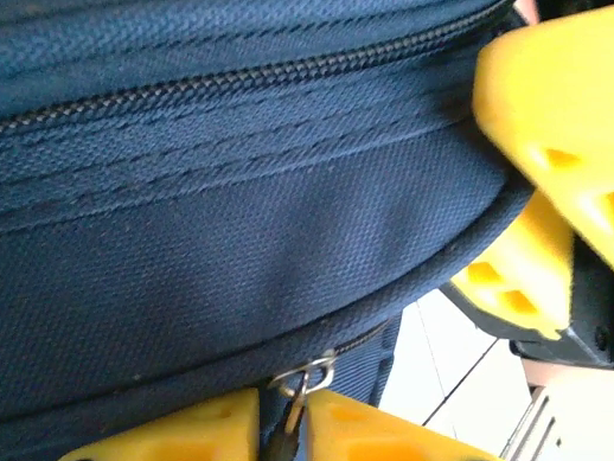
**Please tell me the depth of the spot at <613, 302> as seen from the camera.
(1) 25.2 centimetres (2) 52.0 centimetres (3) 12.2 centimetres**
(3)

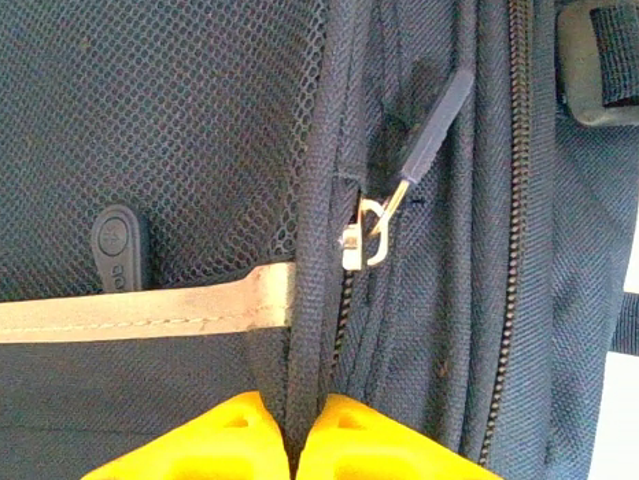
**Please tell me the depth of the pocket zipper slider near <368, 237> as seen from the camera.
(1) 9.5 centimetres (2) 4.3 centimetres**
(1)

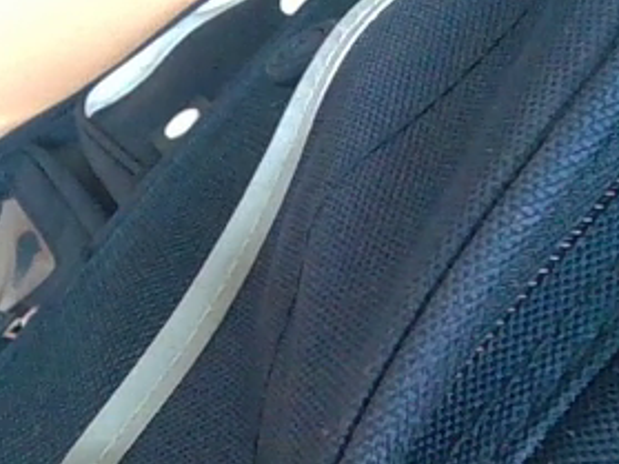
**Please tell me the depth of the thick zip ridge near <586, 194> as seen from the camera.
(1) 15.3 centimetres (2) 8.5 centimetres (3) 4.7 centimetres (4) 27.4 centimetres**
(2)

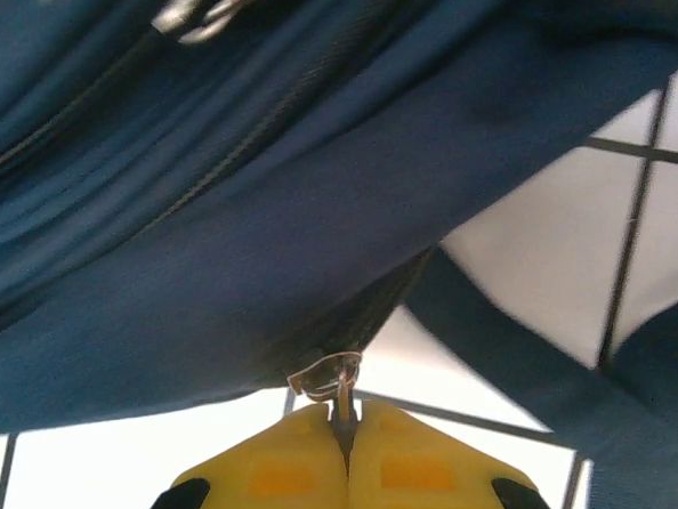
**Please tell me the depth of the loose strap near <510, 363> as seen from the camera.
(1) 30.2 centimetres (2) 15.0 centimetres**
(2)

